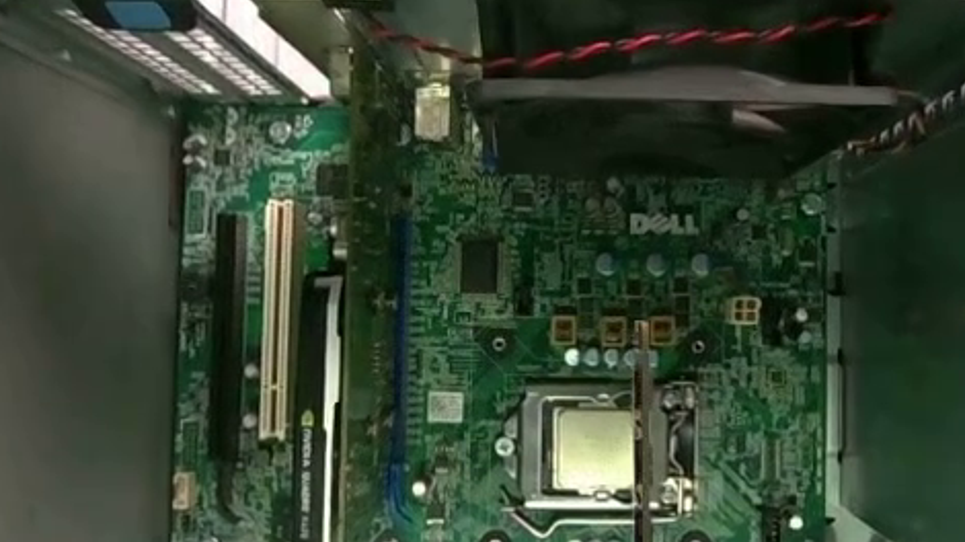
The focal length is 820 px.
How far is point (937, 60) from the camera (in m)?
0.224
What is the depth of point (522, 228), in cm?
30.9
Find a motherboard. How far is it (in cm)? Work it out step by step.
Location: (403, 446)
Endpoints: (178, 403), (824, 410)
Size in pixels = sqrt((824 - 178)**2 + (410 - 403)**2) = 646 px
Physical size ~ 24.3 cm
Distance from the camera = focal length * physical size / size in pixels = 820 * 24.3 / 646 = 30.8 cm
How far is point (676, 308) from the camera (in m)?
0.310
